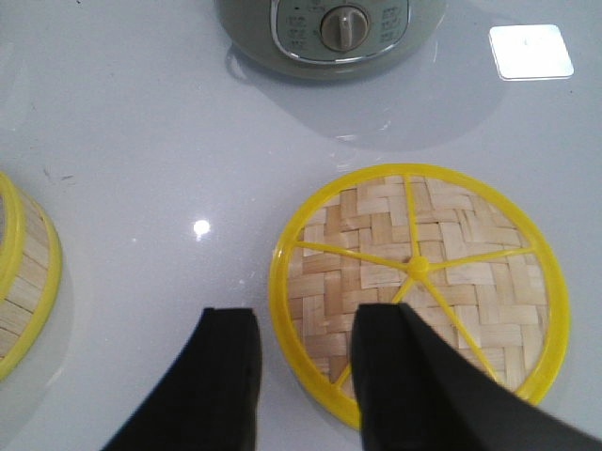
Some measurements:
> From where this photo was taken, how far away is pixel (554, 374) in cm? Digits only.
31.5
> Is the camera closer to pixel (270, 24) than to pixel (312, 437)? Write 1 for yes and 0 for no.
0
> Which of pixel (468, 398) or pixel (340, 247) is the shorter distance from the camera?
pixel (468, 398)
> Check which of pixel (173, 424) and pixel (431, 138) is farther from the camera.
pixel (431, 138)
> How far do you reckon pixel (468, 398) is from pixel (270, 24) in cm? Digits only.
39.5
